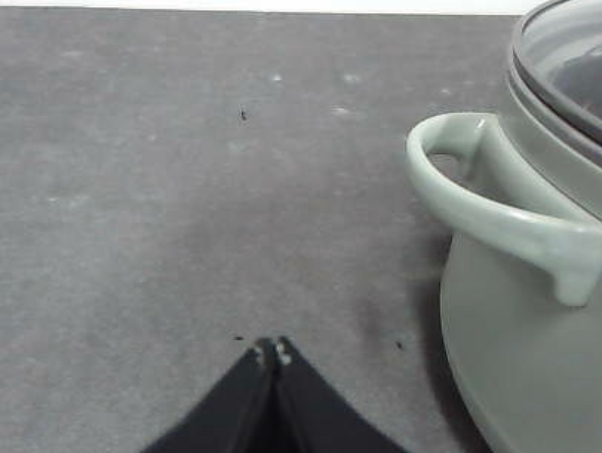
Judging by eye, the point at 595,421 is 19.4 centimeters from the camera.
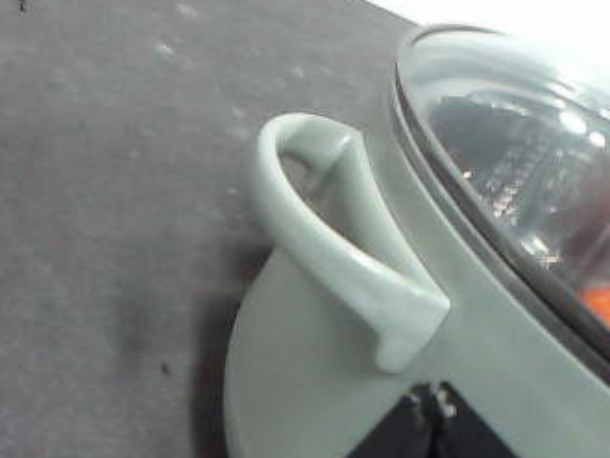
Judging by eye, the point at 126,168 is 40.0 centimeters from the camera.
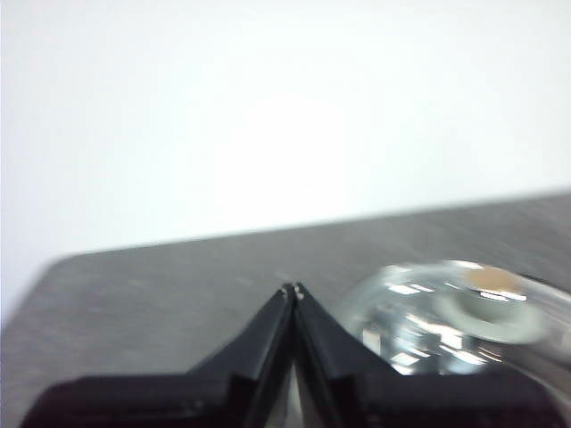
Judging by eye, the point at 366,341 is 38.0 centimeters from the camera.
